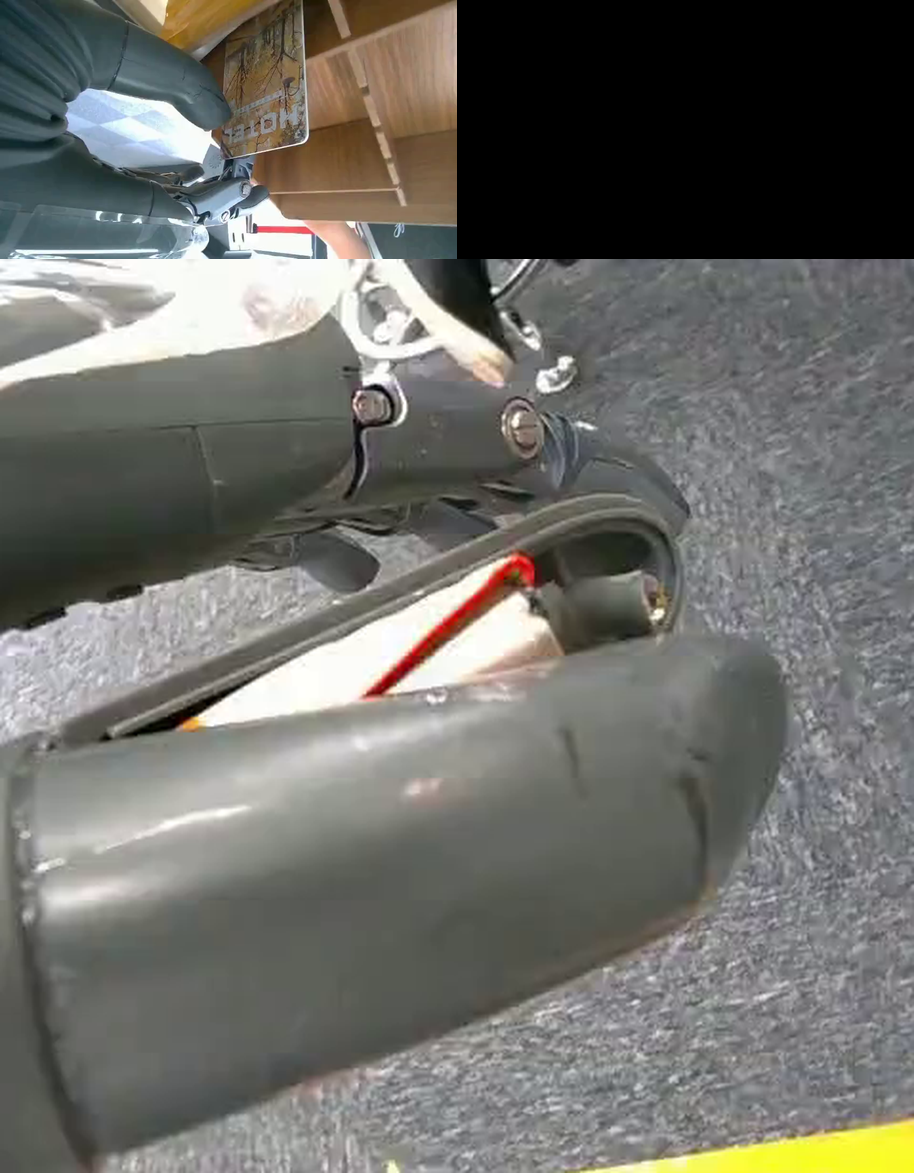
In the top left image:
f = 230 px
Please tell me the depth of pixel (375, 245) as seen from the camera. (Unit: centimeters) 72.8 centimeters.
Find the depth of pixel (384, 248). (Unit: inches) 28.0 inches.
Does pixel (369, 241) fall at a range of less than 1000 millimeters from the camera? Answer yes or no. Yes.
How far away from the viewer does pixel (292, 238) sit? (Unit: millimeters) 3289 millimeters.
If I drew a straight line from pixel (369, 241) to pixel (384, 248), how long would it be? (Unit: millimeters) 39 millimeters.
